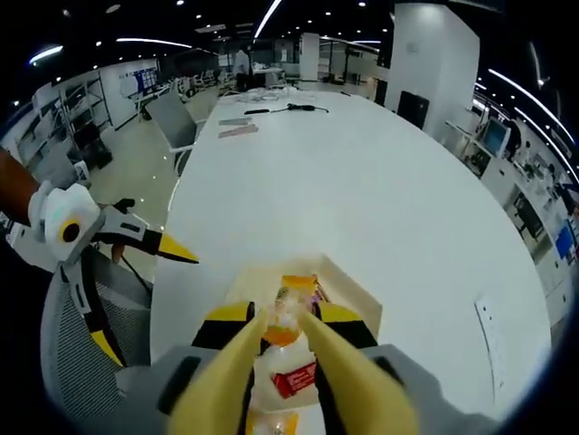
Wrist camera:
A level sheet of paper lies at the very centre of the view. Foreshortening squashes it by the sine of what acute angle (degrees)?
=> 48
